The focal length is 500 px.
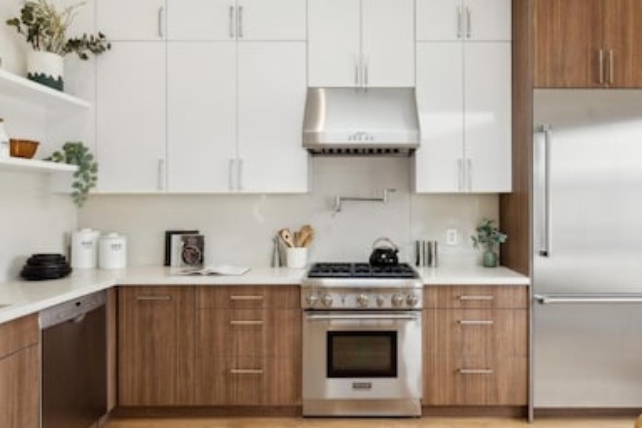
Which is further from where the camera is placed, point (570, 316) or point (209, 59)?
point (209, 59)

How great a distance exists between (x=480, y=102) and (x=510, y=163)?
46 cm

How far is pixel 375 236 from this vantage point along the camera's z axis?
3.65 m

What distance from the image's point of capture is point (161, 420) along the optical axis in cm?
322

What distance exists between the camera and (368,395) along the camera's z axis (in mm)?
3064

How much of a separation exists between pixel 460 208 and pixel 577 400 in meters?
1.45

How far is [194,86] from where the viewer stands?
3425 mm

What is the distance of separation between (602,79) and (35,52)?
341cm

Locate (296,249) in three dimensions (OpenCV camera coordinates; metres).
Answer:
(-0.15, 0.25, 3.55)

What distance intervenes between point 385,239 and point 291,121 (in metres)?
1.08

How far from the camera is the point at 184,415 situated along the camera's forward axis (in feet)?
10.6

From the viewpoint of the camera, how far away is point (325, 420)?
309 cm

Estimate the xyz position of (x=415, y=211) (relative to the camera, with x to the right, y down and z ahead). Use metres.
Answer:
(0.71, -0.02, 3.61)

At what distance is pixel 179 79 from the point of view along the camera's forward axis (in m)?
3.43

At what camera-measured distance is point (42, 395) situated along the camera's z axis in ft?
8.32

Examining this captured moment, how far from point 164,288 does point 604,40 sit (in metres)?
3.08

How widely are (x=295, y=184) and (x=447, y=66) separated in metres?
1.30

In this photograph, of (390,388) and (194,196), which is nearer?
(390,388)

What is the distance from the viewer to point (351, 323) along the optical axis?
9.98ft

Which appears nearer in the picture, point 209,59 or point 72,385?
point 72,385

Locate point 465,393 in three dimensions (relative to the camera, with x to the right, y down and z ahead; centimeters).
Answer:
(89, 110, 301)
